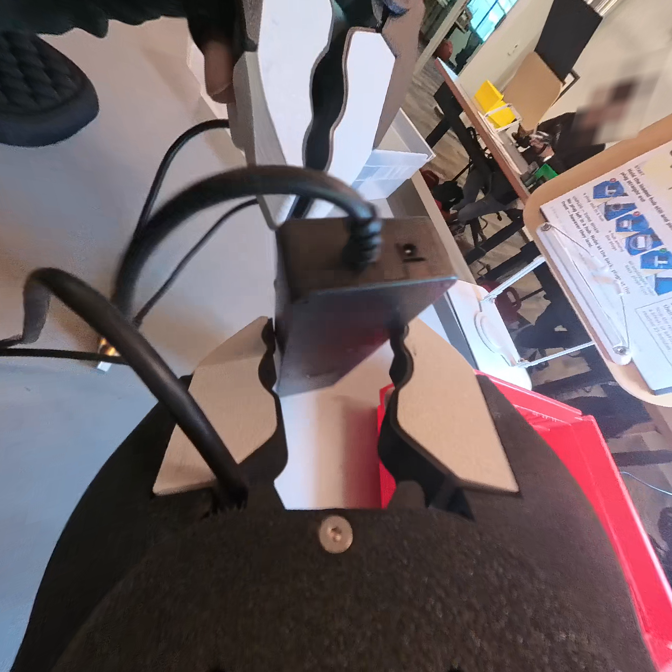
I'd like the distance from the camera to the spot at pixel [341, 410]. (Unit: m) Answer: About 0.276 meters.
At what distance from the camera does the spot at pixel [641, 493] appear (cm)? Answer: About 241.2 centimeters.
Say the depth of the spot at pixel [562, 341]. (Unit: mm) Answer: About 1788 millimeters.
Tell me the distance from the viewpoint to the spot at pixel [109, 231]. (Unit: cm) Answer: About 22.6 centimeters.
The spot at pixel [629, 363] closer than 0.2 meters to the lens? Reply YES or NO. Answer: NO.
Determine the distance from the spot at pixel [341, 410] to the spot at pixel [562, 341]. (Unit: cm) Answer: About 208.1 centimeters.
